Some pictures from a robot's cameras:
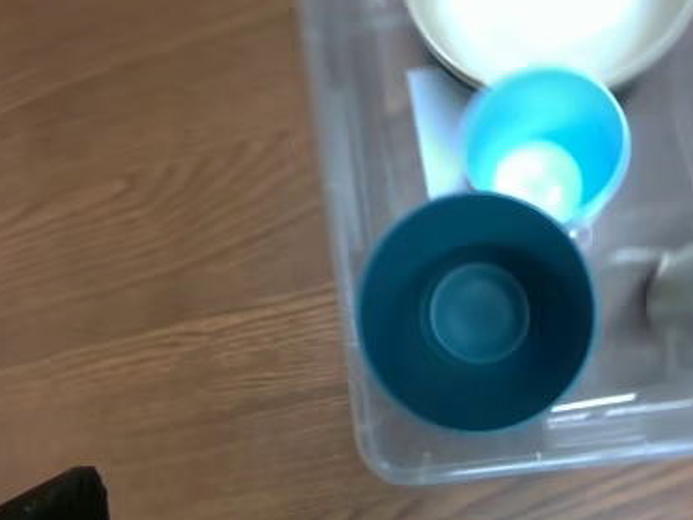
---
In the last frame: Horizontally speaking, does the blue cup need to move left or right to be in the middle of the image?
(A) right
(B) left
(B) left
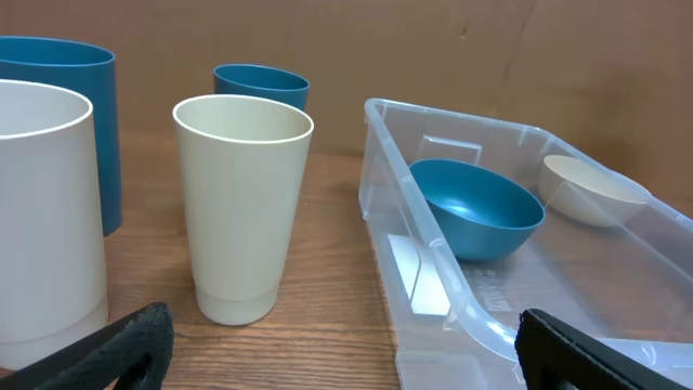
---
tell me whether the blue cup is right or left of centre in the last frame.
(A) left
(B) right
(A) left
